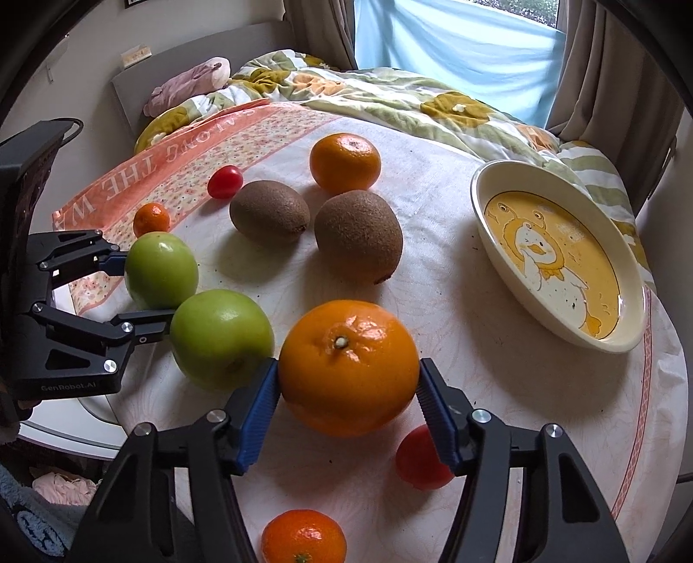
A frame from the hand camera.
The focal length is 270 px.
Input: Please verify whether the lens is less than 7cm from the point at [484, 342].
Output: No
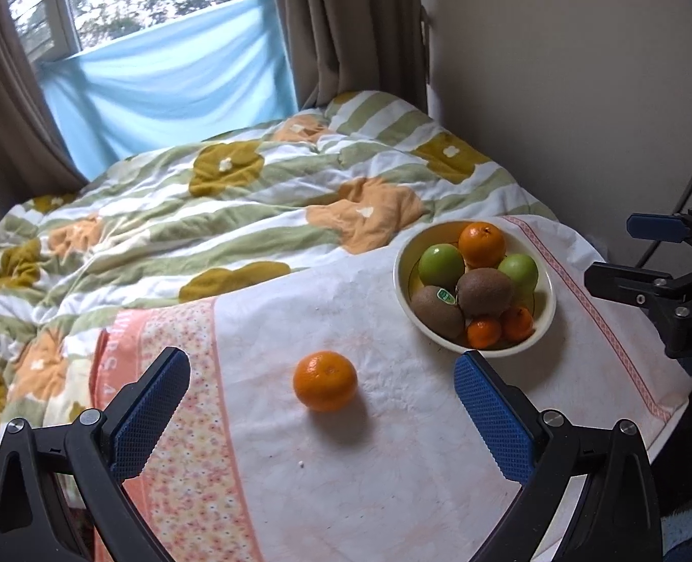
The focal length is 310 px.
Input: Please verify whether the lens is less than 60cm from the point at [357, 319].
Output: Yes
